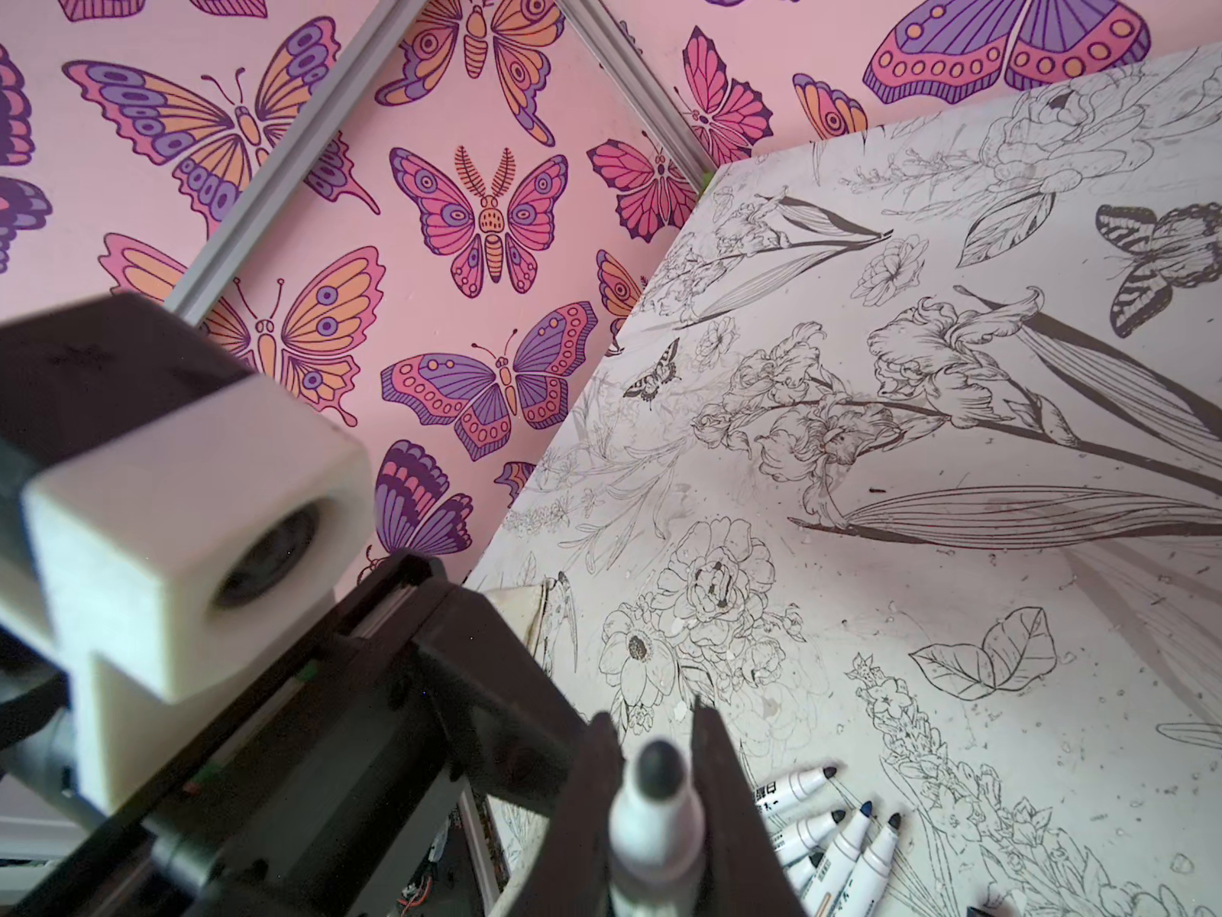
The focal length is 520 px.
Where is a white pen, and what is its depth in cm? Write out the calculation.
Position in the image: (655, 827)
Edges: (608, 826), (706, 826)
Size in the image = 706 - 608 = 98 px
Real size ≈ 1.2 cm
Depth = focal length * real size / size in the image = 520 * 1.2 / 98 = 6.4 cm
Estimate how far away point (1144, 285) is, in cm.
28.5
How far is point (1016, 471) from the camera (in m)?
0.285
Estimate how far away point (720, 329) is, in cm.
53.8
